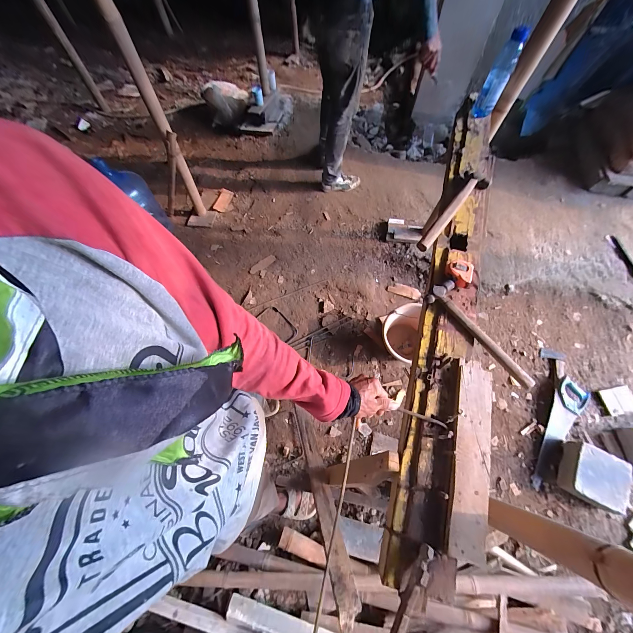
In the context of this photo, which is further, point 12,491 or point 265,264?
point 265,264

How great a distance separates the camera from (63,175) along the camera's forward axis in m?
0.168

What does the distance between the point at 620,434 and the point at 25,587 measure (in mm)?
2010

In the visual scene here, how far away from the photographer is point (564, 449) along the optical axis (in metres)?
1.282

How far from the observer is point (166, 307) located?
23.8 cm

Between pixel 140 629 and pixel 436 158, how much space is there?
11.236ft

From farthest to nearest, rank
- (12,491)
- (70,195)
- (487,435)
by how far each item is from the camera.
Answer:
(487,435) → (70,195) → (12,491)

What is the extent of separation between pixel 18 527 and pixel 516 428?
1.719m

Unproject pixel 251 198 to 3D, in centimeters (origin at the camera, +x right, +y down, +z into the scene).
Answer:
(-55.0, -99.1, 228.6)

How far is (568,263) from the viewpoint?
5.455ft

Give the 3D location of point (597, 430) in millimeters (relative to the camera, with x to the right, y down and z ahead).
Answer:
(1382, 560, 1339)

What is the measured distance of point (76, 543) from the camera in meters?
0.163

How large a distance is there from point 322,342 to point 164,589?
4.220 ft

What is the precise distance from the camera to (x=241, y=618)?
37.24 inches

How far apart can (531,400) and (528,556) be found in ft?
2.163

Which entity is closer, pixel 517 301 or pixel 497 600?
pixel 497 600

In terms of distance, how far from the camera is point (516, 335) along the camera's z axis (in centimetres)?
153.5

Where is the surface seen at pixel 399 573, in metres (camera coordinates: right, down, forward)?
(0.136, 0.422, 0.447)

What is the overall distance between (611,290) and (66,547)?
231.2 centimetres

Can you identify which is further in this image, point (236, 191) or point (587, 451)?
point (236, 191)

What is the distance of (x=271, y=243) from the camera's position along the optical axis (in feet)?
6.442

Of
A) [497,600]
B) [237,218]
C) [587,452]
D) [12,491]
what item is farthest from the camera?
[237,218]

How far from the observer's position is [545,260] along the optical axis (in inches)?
65.97
